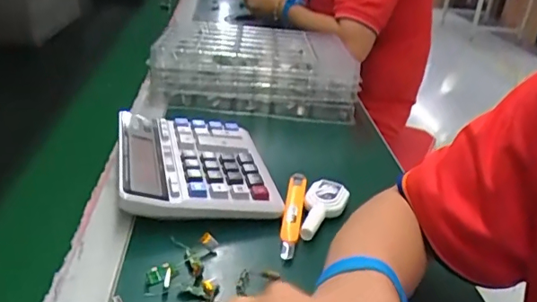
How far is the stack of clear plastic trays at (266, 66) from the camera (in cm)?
83.5
